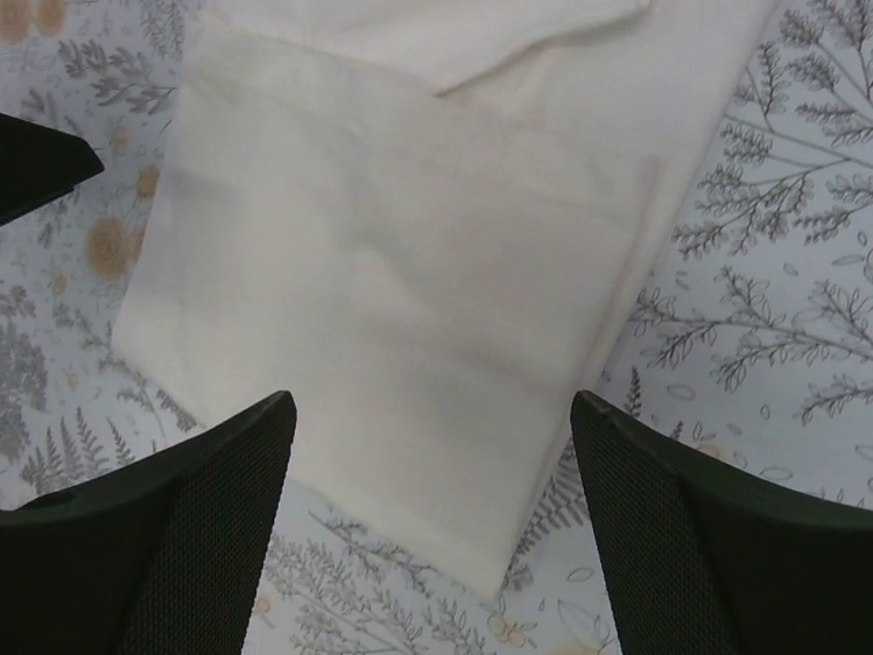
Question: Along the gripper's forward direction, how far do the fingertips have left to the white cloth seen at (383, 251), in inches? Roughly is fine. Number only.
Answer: 5

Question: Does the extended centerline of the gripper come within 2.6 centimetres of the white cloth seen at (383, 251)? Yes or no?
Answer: No

